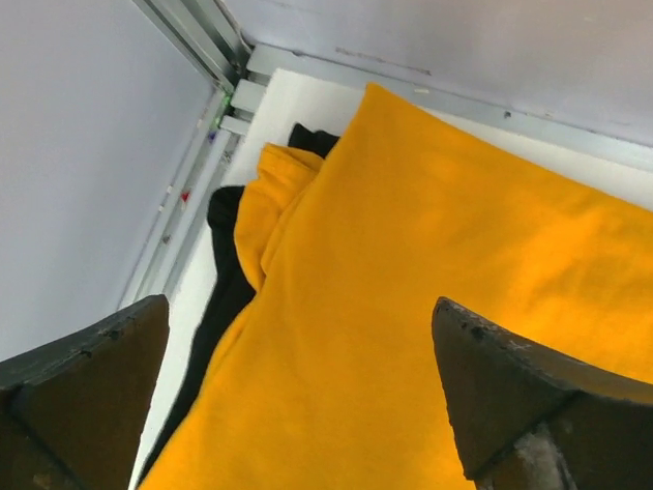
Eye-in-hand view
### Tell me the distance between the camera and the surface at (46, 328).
278 mm

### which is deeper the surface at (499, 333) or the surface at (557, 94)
The surface at (557, 94)

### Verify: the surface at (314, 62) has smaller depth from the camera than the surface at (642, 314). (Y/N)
N

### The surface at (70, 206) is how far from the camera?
259 mm

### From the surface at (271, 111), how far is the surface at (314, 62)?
46 mm

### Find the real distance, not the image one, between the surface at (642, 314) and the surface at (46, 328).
333 mm

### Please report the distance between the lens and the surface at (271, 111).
296 mm

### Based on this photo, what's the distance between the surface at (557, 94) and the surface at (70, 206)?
280 mm

